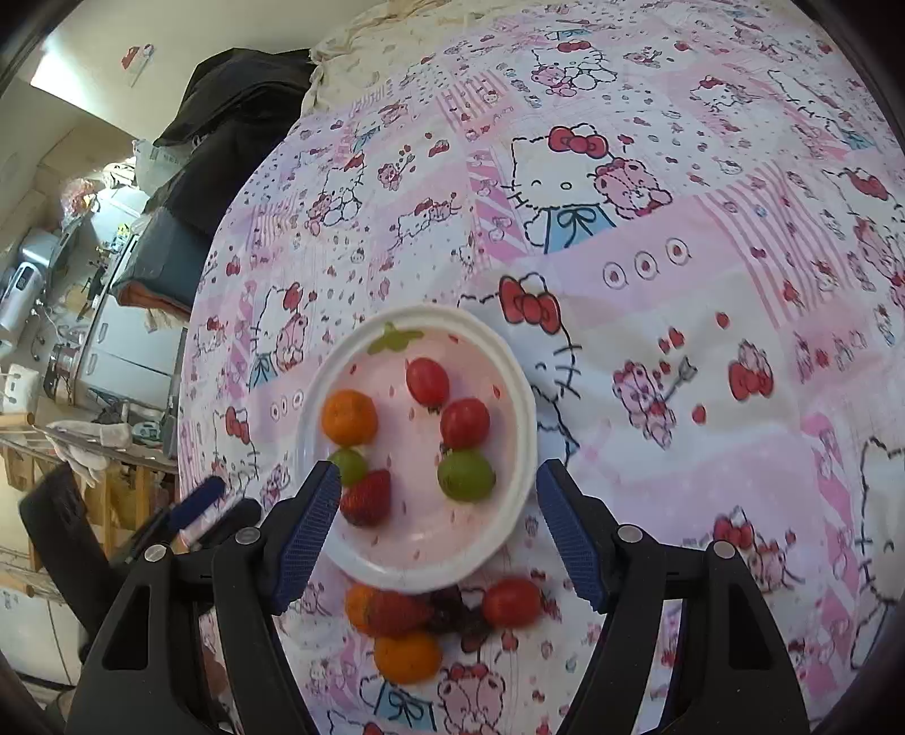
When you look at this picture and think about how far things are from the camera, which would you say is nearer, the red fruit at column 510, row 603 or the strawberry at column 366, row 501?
red fruit

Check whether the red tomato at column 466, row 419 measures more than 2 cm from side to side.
Yep

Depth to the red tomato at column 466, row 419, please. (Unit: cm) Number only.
20.5

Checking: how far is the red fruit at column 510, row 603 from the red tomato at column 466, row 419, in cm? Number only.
11.0

